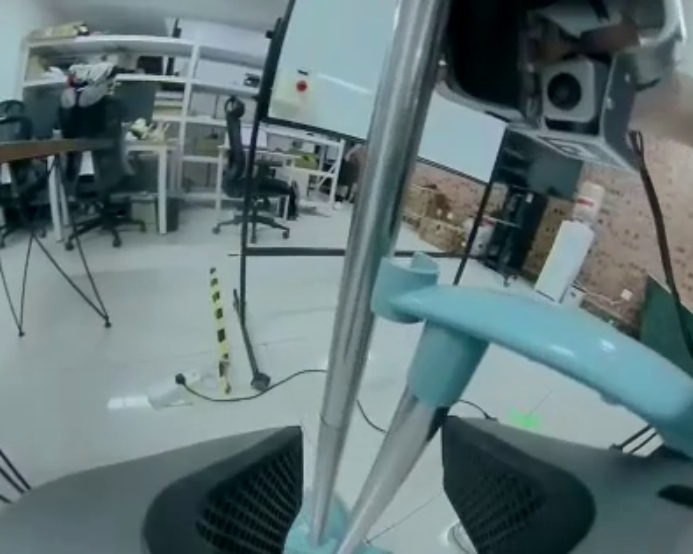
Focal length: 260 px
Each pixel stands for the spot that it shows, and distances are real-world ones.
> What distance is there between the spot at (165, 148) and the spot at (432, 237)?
319.3 centimetres.
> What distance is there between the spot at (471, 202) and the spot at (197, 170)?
395.7 centimetres.
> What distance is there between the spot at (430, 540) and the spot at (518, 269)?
349.4 centimetres.
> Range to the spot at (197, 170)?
338.0 centimetres.
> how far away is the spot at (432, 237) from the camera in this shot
356.9 centimetres.
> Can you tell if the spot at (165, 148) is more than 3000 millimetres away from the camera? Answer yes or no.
No.
